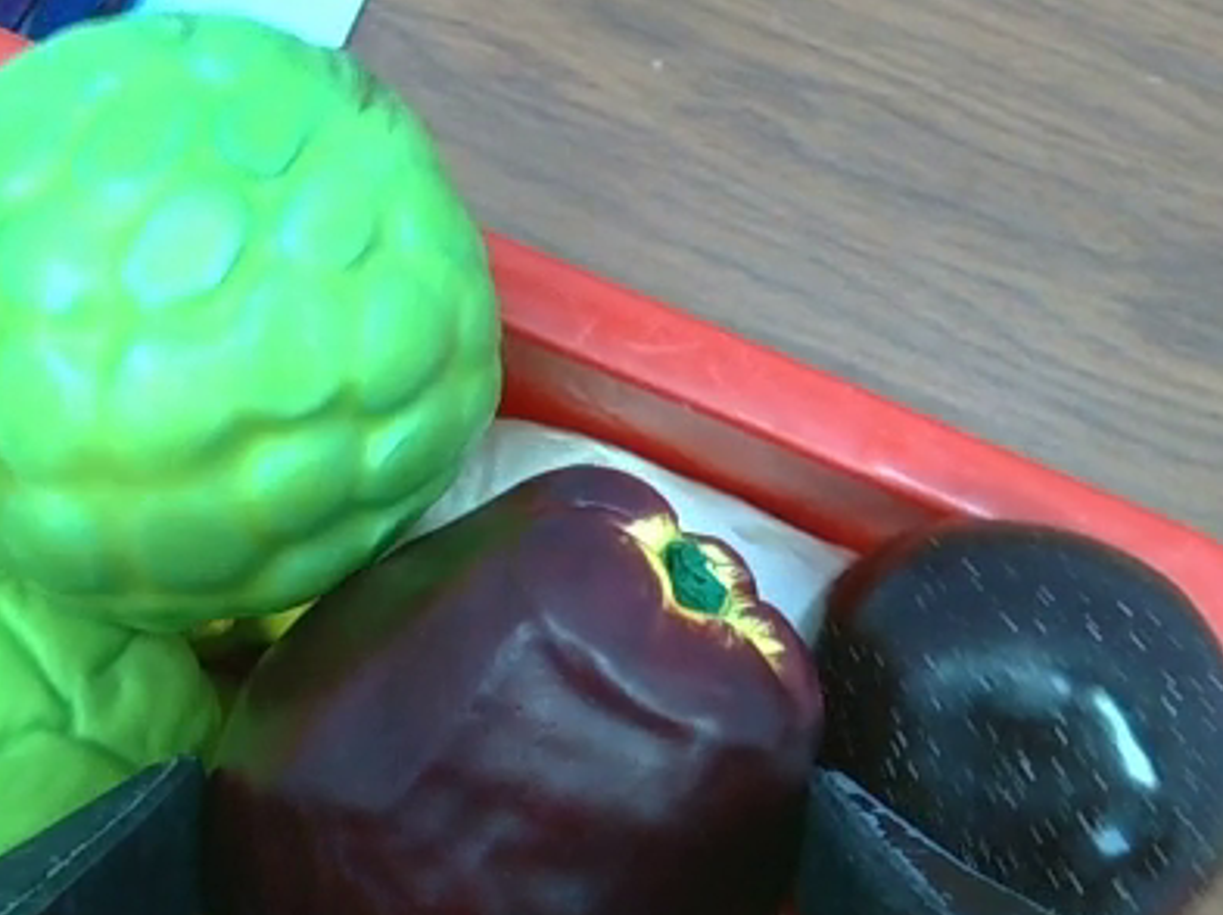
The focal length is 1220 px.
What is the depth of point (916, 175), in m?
0.270
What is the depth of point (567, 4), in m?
0.264
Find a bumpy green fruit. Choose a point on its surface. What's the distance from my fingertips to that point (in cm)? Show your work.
Where the fingertips would meet: at (497, 805), depth ≈ 14.8 cm
Bumpy green fruit: at (203, 337), depth ≈ 12.4 cm
Ahead = object depth − fingertip depth = 12.4 − 14.8 = -2.4 cm
Right of the fingertips ≈ -2.9 cm
Down from the fingertips ≈ -5.2 cm
Distance = √(ahead² + right² + down²) = √((-2.4)² + (-2.9)² + (-5.2)²) = 6.4 cm
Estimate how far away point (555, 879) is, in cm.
12.2
